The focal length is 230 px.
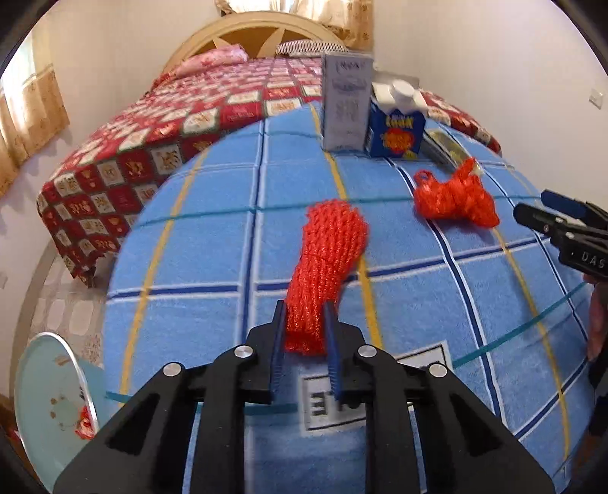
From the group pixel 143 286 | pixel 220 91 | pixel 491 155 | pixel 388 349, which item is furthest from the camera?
pixel 220 91

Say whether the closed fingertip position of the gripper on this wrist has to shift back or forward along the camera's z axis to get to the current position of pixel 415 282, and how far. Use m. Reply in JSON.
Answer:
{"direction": "forward", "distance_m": 0.025}

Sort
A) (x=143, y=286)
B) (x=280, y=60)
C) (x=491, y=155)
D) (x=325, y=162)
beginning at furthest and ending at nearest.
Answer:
(x=280, y=60)
(x=491, y=155)
(x=325, y=162)
(x=143, y=286)

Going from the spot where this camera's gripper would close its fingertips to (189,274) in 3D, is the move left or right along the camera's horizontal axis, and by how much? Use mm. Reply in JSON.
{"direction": "left", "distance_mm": 83}

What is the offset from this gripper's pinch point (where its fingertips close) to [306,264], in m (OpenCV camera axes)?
(0.002, -0.026, 0.008)

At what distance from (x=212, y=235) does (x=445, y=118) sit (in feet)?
2.008

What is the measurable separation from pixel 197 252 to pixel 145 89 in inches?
108.80

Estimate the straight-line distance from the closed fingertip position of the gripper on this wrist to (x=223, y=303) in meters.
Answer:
0.053

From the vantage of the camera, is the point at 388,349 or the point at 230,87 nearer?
the point at 388,349

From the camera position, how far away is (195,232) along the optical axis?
0.595 ft

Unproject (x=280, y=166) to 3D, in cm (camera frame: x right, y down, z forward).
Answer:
(-2.6, -9.2, 24.8)

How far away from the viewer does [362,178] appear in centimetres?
23.5

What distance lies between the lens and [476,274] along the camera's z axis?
0.157 meters

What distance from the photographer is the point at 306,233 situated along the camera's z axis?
15.9 cm

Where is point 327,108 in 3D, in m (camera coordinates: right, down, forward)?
(0.027, -0.166, 0.238)

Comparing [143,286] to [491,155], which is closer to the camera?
[143,286]

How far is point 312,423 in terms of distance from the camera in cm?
9.8

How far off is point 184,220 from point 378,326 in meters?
0.179

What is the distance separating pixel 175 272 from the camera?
156 millimetres

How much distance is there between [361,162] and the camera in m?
0.258

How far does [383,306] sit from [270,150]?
0.738 feet

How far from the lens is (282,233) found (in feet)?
0.606

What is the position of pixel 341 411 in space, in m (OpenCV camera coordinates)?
(0.020, 0.086, 0.103)

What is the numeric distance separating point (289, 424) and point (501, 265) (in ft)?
0.704

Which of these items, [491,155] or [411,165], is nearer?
[411,165]

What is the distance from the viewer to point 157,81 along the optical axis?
51.67 inches

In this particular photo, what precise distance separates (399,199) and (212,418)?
0.226 meters
